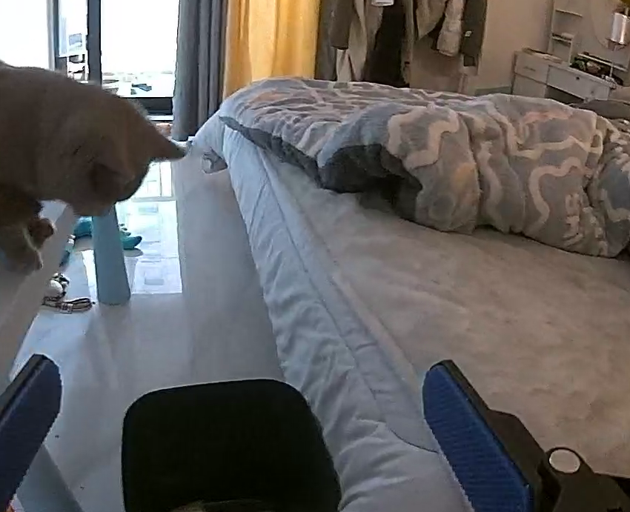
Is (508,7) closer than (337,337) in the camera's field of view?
No

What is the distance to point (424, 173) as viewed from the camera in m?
0.544

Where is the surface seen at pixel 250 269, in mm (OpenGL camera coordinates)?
(-178, -37, -1251)

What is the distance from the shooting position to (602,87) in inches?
73.87

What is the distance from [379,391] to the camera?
403 millimetres

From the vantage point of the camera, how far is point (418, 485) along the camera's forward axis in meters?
0.314

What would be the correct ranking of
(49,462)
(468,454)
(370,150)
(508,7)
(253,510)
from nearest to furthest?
1. (468,454)
2. (49,462)
3. (370,150)
4. (253,510)
5. (508,7)

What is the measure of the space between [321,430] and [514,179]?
42.2 cm

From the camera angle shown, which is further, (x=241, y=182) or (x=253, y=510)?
(x=241, y=182)

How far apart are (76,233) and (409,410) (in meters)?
1.199

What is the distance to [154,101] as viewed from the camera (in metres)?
2.316

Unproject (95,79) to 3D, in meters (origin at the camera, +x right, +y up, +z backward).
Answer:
(-1.159, 0.955, -2.112)

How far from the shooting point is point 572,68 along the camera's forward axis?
2.124m

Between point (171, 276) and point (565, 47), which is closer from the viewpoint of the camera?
point (171, 276)

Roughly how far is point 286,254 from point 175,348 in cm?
42.4

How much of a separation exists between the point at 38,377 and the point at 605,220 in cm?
79.5

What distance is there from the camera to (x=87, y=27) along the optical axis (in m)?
1.942

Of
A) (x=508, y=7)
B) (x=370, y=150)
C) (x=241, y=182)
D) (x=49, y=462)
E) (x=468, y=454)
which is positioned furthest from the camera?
(x=508, y=7)

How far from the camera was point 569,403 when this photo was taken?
338mm

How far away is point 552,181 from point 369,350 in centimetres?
40.2

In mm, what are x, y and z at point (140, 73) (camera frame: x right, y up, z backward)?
(-940, 1012, -2237)

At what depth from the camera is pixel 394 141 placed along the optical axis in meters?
0.543

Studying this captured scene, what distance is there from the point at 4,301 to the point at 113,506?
1.498 feet
